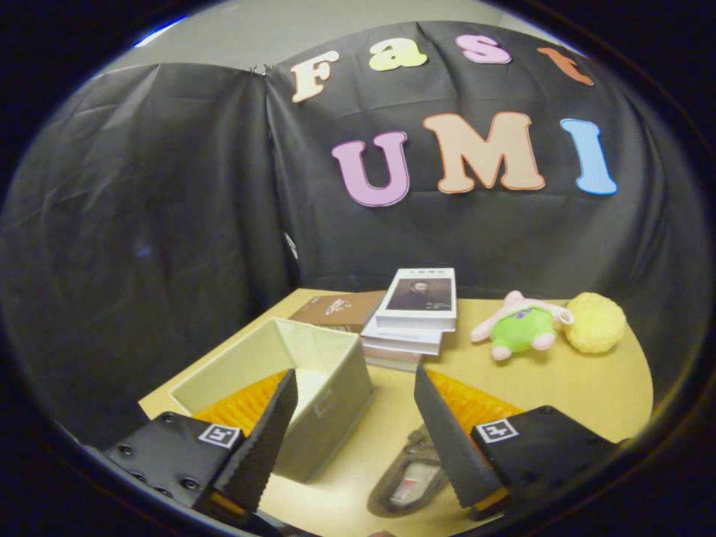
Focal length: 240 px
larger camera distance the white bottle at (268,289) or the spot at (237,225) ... not in frame
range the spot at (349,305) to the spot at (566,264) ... 0.763 meters
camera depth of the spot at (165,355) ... 0.580 meters
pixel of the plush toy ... (521,328)
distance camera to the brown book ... 0.658 meters
